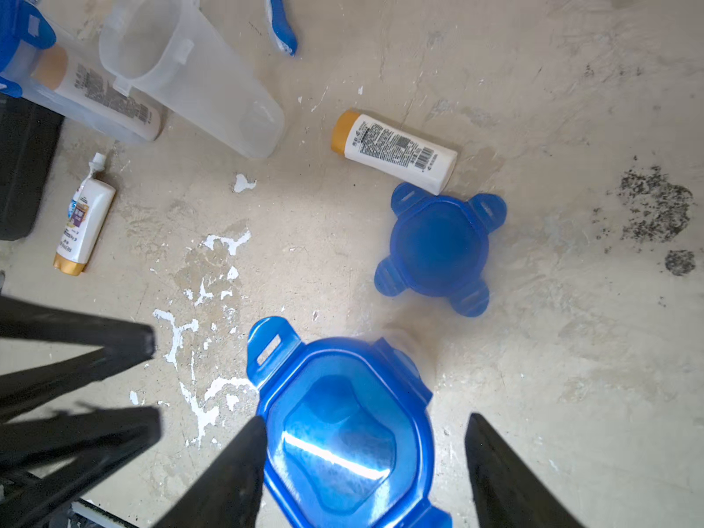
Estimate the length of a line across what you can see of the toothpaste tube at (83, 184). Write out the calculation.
Real size ~ 7.9 cm
Edges: (69, 206), (104, 155)
Size in the image = sqrt((104 - 69)**2 + (206 - 155)**2) = 62 px
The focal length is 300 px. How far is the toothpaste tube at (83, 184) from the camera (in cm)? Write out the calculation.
Distance = focal length * real size / size in the image = 300 * 7.9 / 62 = 38.2 cm
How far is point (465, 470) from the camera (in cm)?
24.8
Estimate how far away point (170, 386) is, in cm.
34.4
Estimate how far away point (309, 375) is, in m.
0.141
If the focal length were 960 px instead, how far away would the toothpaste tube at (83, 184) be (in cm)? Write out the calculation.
Distance = focal length * real size / size in the image = 960 * 7.9 / 62 = 122.3 cm
